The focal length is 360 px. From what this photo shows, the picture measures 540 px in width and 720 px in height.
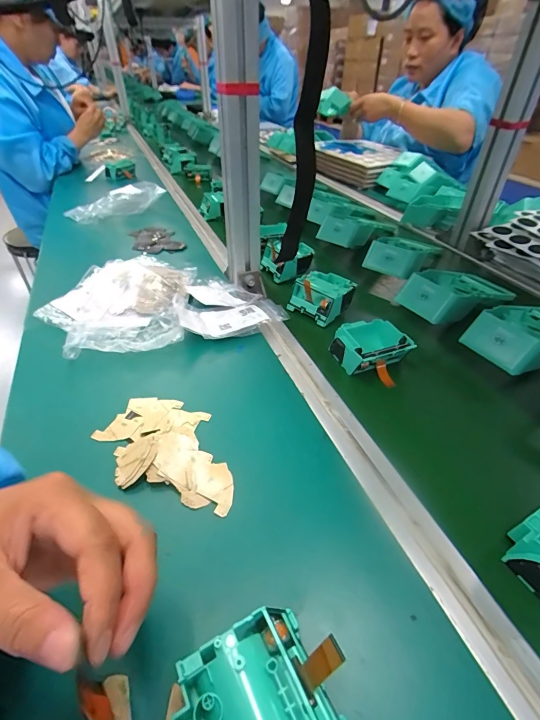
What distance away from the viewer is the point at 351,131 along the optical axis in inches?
49.35

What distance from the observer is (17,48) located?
1048mm

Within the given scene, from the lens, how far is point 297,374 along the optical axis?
0.428 meters

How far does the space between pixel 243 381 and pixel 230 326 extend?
93mm

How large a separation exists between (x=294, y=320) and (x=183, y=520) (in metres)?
0.319

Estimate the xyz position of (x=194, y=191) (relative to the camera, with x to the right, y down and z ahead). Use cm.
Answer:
(-22.2, -49.6, 106.6)

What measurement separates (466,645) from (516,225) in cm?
61.2

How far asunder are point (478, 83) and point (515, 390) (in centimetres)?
94.8

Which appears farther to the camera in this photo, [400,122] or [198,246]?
[400,122]

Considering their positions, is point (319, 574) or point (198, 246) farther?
point (198, 246)

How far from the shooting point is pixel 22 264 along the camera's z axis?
145.3cm

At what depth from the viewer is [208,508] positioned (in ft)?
0.988

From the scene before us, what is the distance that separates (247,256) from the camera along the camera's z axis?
535mm

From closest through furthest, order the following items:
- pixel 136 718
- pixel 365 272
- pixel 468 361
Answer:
pixel 136 718, pixel 468 361, pixel 365 272

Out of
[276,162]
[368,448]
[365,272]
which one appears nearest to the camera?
[368,448]

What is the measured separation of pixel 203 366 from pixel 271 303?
0.498 ft

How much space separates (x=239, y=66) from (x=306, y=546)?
1.594 ft

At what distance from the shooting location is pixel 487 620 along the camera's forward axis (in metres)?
0.241

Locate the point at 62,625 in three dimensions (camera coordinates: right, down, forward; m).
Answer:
(-0.085, 0.109, 0.149)

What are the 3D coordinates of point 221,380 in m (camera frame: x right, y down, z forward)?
(-0.056, 0.024, 0.420)

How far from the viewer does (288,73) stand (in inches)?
83.97

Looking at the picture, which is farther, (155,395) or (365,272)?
(365,272)

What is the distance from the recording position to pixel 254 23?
1.225ft
